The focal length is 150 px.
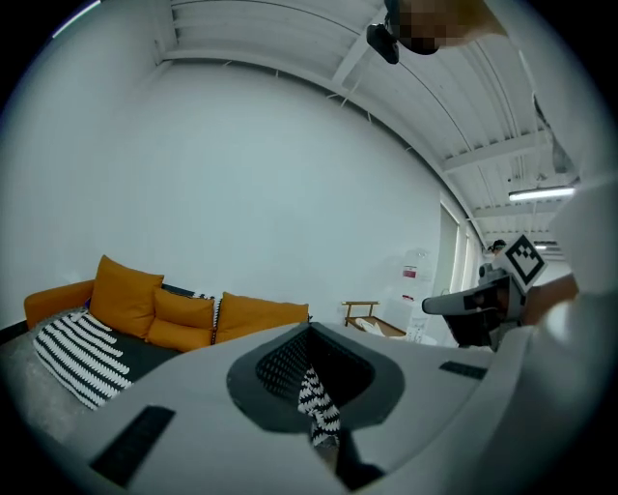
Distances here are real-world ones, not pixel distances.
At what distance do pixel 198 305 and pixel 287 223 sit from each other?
0.752 m

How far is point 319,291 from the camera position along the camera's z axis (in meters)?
1.098

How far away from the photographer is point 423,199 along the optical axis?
1685 millimetres

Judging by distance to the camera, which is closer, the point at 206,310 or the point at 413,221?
the point at 206,310

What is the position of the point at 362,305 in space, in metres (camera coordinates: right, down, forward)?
(0.473, 0.488, 1.200)

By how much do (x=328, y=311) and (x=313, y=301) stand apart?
173mm

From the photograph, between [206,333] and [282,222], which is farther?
[282,222]

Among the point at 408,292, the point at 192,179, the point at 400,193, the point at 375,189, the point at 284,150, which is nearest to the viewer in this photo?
the point at 192,179

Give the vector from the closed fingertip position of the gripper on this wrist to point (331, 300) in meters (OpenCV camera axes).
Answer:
(0.177, 0.347, 1.026)

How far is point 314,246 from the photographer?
1.089 metres

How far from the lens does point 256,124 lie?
0.937 metres

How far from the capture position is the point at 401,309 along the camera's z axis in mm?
1144

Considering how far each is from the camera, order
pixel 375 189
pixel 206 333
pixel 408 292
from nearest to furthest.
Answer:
pixel 206 333 < pixel 408 292 < pixel 375 189

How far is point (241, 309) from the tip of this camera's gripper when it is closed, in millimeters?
804

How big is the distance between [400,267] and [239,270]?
1469 mm

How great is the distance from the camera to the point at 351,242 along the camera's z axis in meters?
1.208

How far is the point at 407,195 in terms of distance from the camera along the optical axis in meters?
1.525

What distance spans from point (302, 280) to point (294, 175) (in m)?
0.797

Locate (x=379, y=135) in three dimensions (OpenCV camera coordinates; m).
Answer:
(0.855, -1.396, 1.414)

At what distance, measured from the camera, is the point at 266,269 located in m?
0.965

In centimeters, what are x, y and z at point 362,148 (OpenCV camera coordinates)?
(56.2, -106.7, 129.9)

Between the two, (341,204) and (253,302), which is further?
(341,204)

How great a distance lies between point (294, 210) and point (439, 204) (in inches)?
99.57

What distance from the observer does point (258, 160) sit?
3.118ft

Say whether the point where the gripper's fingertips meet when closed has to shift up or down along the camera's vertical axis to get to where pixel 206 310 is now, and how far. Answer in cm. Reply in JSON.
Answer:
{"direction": "down", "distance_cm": 27.7}

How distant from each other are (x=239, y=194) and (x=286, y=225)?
386 millimetres

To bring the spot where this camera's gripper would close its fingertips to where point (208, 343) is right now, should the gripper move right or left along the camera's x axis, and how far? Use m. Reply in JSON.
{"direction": "left", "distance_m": 0.554}
